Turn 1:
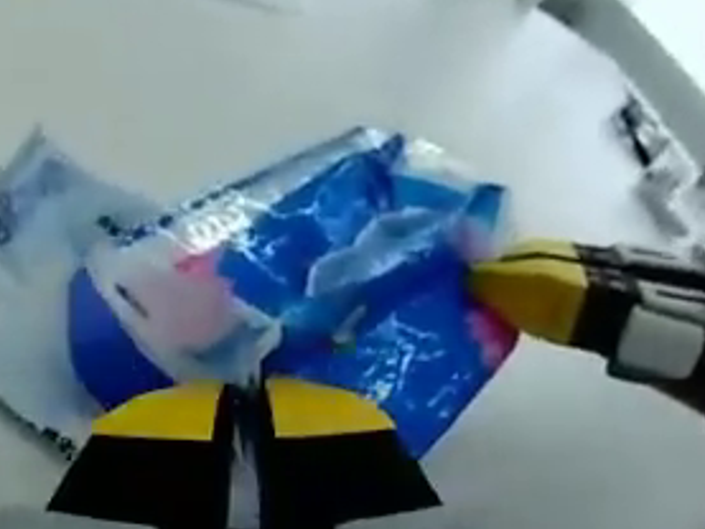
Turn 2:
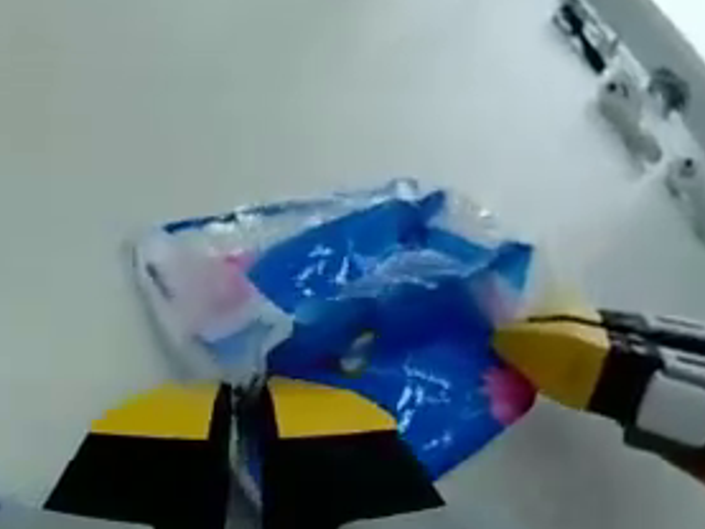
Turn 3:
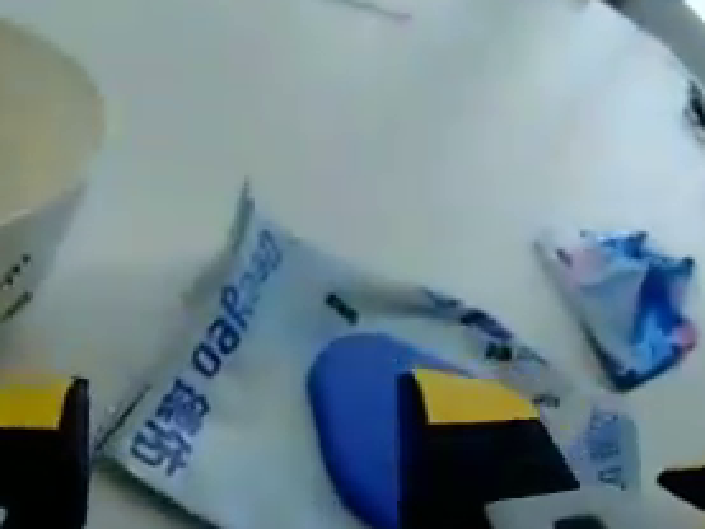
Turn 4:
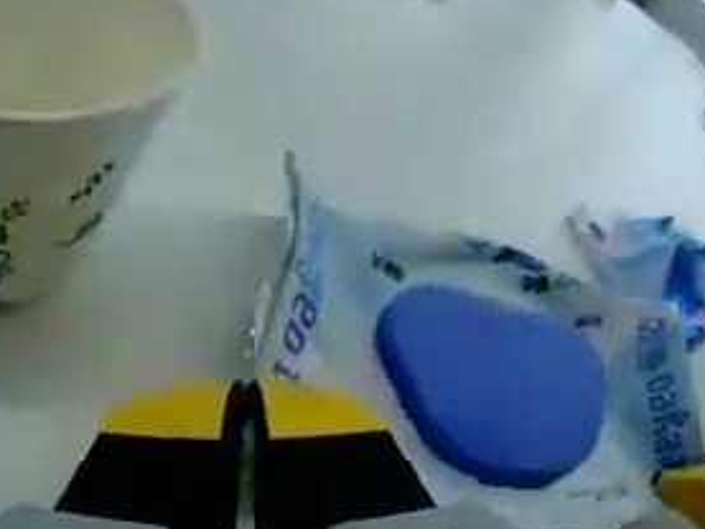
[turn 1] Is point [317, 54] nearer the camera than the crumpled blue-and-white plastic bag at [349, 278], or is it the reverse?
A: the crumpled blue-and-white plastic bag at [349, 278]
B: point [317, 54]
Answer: A
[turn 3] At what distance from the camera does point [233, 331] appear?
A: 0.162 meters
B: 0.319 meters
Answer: A
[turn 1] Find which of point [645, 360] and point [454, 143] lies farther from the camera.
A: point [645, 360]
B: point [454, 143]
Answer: B
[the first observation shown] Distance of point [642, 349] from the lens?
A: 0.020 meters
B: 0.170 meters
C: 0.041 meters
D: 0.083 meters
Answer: B
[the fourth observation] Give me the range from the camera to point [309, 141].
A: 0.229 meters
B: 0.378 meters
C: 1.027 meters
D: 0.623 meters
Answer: A
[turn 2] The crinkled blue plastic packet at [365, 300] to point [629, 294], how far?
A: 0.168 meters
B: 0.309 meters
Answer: B
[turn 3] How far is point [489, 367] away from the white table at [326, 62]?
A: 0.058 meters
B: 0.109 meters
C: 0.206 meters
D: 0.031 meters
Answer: C
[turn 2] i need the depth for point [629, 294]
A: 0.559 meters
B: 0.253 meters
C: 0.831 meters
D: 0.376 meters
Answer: D
